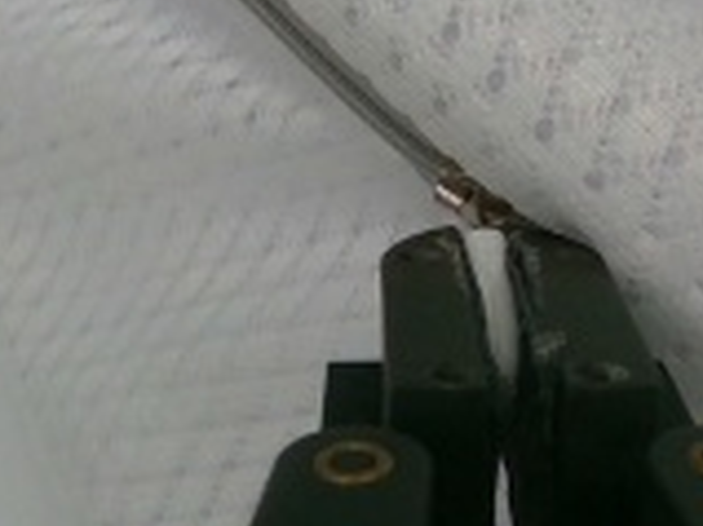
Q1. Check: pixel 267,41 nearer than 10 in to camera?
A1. yes

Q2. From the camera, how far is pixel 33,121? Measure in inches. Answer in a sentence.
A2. Relative to the camera, pixel 33,121 sits at a depth of 6.6 in.

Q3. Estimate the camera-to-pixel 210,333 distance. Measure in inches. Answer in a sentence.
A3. Pixel 210,333 appears at a camera distance of 5.2 in.

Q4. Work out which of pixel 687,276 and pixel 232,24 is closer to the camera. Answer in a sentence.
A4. Comparing pixel 687,276 and pixel 232,24, the smaller distance from the camera belongs to pixel 687,276.

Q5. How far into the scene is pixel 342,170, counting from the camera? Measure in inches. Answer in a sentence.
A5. The range from the camera to pixel 342,170 is 5.2 in.

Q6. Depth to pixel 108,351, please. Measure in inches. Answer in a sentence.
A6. The camera is separated from pixel 108,351 by 5.4 in.

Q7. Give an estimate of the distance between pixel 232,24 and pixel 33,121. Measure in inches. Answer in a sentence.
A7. Measured in 3D, the distance from pixel 232,24 to pixel 33,121 is 1.6 in.

